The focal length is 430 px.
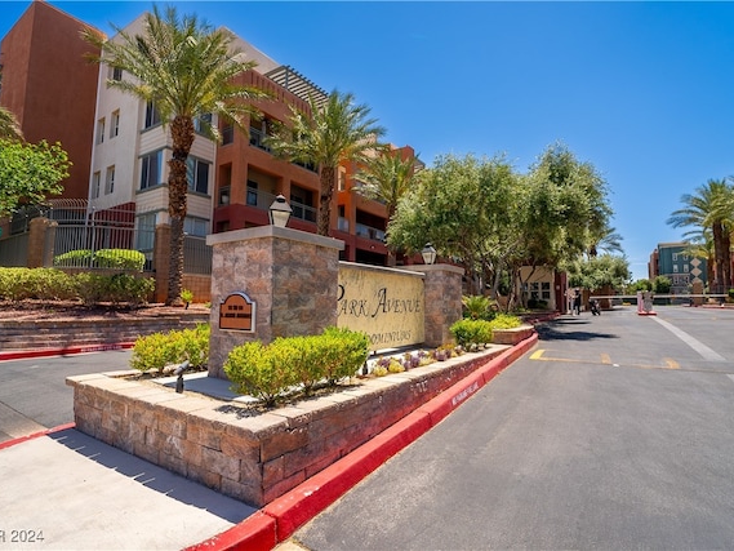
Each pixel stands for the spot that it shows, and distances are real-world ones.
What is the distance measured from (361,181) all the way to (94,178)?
1636 centimetres

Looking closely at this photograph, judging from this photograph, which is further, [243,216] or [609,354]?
[243,216]

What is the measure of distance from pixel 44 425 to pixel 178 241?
11.1 metres

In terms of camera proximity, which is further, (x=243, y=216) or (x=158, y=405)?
(x=243, y=216)

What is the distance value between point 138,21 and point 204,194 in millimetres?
11346

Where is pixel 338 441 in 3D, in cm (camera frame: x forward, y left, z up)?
(429, 28, -166)

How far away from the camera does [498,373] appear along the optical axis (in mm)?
9114

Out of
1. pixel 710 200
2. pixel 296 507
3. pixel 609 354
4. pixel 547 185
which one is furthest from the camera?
pixel 710 200

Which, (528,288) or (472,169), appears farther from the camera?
(528,288)

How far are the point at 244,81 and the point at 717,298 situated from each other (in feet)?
144

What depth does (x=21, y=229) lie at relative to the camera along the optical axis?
20.6m

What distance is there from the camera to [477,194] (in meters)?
17.7

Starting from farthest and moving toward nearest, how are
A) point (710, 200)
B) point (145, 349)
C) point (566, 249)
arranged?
1. point (710, 200)
2. point (566, 249)
3. point (145, 349)

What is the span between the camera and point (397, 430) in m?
5.08

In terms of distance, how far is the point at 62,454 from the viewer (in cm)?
464

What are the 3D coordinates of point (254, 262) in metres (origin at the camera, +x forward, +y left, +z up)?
(5.64, 1.45, 0.17)

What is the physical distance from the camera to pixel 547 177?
59.6 feet

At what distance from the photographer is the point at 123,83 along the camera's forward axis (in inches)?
680

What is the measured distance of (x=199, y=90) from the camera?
15995 mm

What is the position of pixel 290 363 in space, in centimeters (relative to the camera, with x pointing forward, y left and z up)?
(428, 75, -87)

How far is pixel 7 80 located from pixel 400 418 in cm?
3271

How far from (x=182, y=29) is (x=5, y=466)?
16249mm

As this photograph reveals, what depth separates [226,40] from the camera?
55.8 feet
